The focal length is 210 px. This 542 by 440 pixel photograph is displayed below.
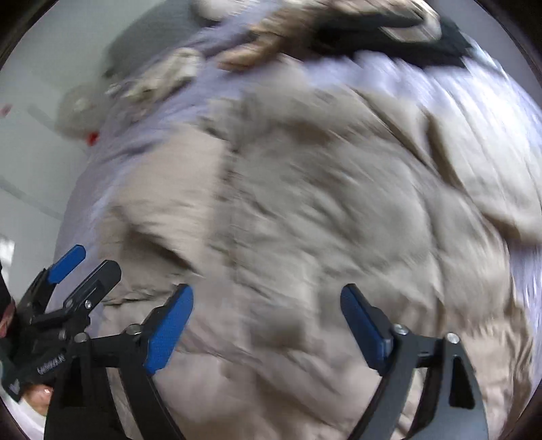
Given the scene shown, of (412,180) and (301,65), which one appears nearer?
(412,180)

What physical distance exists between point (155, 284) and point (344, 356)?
0.687 feet

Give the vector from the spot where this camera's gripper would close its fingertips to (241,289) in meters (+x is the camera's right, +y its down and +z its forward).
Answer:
(-0.022, 0.015, 0.050)

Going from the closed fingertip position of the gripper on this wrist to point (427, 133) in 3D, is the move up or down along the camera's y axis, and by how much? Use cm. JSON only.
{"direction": "up", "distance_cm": 13.6}

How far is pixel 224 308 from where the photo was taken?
0.594 feet

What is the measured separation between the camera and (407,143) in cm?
14.6

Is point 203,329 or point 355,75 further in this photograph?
point 355,75

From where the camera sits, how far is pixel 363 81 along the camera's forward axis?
0.243 meters

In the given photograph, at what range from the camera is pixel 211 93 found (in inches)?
17.75

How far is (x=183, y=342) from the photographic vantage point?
0.593 ft

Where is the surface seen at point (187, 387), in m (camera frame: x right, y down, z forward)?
(-0.073, 0.147, 0.145)

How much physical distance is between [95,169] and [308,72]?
889 millimetres

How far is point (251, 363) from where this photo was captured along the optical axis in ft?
0.484

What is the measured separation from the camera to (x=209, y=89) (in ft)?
1.529

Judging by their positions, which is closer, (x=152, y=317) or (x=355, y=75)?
(x=152, y=317)

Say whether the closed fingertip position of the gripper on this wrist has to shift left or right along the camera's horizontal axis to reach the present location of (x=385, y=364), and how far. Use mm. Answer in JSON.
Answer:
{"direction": "right", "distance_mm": 43}

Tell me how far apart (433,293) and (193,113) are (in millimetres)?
548

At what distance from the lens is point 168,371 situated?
16.0 centimetres

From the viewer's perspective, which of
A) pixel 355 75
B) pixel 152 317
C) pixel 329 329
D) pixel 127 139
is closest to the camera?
pixel 152 317

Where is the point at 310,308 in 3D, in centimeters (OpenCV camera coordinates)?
(3.6, 6.1, 15.4)

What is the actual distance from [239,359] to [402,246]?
0.159 meters

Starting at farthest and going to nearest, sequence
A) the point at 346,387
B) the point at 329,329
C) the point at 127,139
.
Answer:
the point at 127,139 → the point at 329,329 → the point at 346,387

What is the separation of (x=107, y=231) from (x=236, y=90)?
0.414 m

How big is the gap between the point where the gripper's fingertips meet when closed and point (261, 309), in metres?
0.050

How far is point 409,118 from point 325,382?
24.9cm

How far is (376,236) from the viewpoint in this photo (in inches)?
5.34

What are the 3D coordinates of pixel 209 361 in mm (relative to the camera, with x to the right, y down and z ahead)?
(-52, 122, 162)
